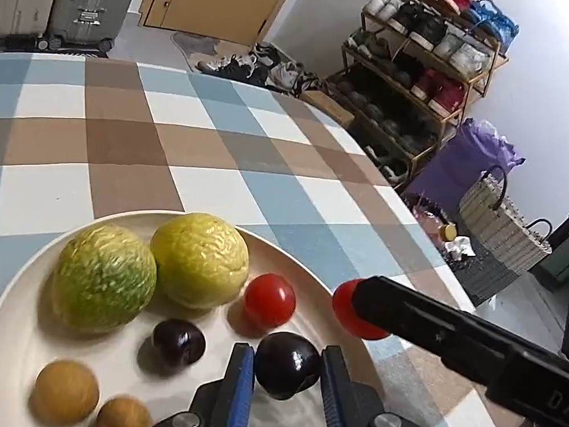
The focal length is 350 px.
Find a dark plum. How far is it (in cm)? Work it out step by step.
Pixel: (288, 364)
Endpoints: (271, 334), (301, 392)
Size in pixels = √((301 - 271)² + (392 - 334)²) = 65 px
Physical size ≈ 2.4 cm
Distance from the camera = focal length · physical size / size in pixels = 350 · 2.4 / 65 = 12.9 cm
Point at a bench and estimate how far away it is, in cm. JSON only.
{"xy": [113, 135], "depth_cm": 24.9}
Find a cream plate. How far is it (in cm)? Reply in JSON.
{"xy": [5, 341], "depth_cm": 10.8}
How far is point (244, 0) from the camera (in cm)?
193.3
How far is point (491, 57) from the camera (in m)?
1.132
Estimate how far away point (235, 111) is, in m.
0.378
